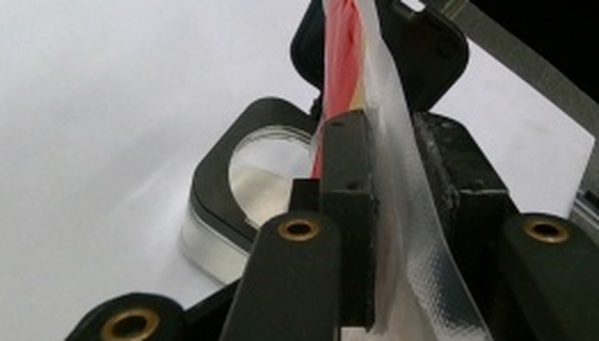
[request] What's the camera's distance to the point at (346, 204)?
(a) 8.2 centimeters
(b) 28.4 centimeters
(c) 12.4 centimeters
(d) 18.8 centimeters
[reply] a
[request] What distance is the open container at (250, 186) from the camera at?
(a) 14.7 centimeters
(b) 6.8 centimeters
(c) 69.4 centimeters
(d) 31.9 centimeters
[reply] d
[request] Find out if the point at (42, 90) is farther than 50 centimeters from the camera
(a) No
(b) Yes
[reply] a
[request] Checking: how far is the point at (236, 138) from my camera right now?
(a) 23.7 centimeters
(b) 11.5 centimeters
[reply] a
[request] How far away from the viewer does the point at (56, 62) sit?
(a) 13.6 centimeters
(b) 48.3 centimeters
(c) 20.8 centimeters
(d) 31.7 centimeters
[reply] d
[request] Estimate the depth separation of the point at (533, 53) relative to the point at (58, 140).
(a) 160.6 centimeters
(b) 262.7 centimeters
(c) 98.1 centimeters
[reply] c
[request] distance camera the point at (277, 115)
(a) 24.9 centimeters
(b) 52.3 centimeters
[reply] a
